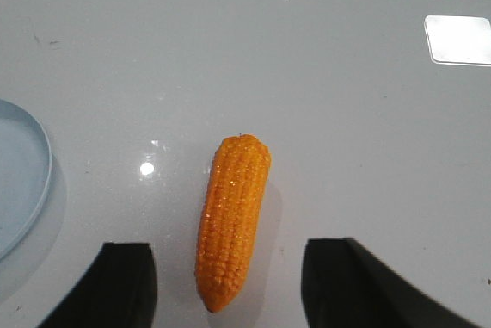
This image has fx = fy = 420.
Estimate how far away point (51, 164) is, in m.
0.366
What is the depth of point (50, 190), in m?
0.365
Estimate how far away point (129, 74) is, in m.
0.434
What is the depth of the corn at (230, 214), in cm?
31.5
